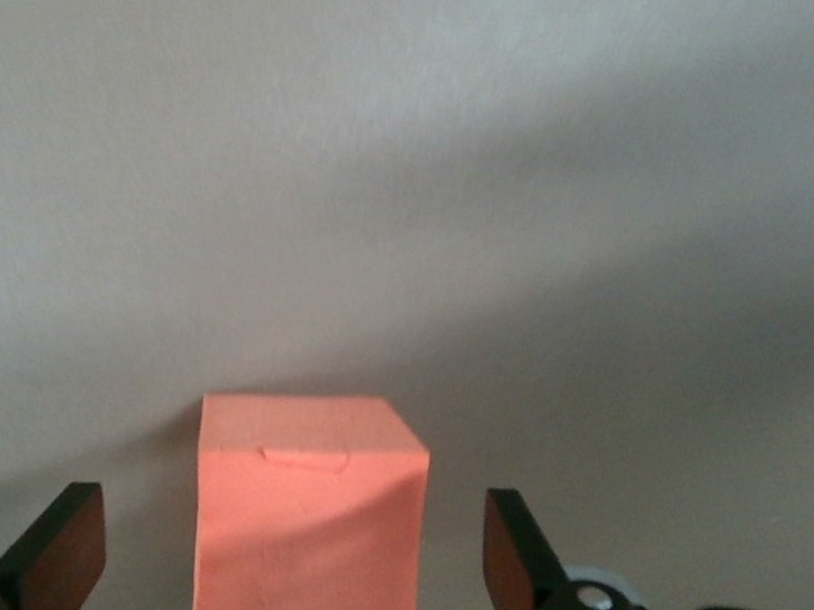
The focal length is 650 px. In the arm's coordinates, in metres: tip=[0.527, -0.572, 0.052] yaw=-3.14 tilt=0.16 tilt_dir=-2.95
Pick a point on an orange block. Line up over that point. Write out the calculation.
Orange block: pixel (309, 532)
Spot straight below the gripper: (294, 524)
Error right in the picture ≈ 0.004 m
Error up in the picture ≈ -0.001 m
Picture right, in the arm's axes = (cos(yaw), sin(yaw)) = (cos(-3.14), sin(-3.14)) = (-1.000, -0.002)
Picture up, in the arm's axes = (-sin(yaw), cos(yaw)) = (0.002, -1.000)
Move = error right * picture right + error up * picture up = 0.004 * (-1.000, -0.002) + (-0.001) * (0.002, -1.000) = (-0.004, 0.001) m
Goal = tip + move = (0.527, -0.572) + (-0.004, 0.001) = (0.523, -0.571) m
Distance to move = sqrt((-0.004)^2 + 0.001^2) = 0.004 m
Lined up before moving (within 0.02 m)? 0.004 < 0.02, so yes
